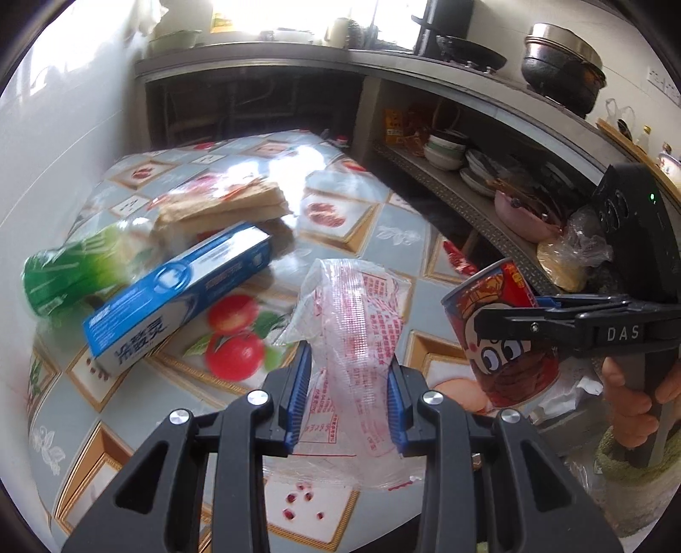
Q1. From the viewpoint of this shot, is point (x=255, y=399) under 200 mm away? True or false?
A1. True.

Q2. Pick the farther one: point (x=547, y=183) or point (x=124, y=259). Answer in a sentence.
A2. When point (x=547, y=183) and point (x=124, y=259) are compared by camera distance, the farther is point (x=547, y=183).

Q3. Which is more close to camera, point (x=141, y=344) or point (x=455, y=373)? Answer in a sentence.
A3. Of point (x=141, y=344) and point (x=455, y=373), nearest the camera position is point (x=141, y=344).

Q4. Now determine: point (x=187, y=363) or point (x=562, y=249), which is farther from the camera? Answer in a sentence.
A4. Ranking point (x=187, y=363) and point (x=562, y=249) by depth, the farther comes out as point (x=562, y=249).

Q5. How far apart are point (x=141, y=344) and point (x=455, y=373) in real space, point to point? Answer in a sentence.
A5. The direct distance between point (x=141, y=344) and point (x=455, y=373) works out to 271 mm.

Q6. What's the length of the vector from point (x=547, y=183) to point (x=187, y=363)? Answer in a sentence.
A6. The vector from point (x=547, y=183) to point (x=187, y=363) has a length of 1101 mm.

Q7. how far is it point (x=562, y=249) to point (x=124, y=259)
Answer in a sentence.
A7. Point (x=562, y=249) and point (x=124, y=259) sit about 845 mm from each other.

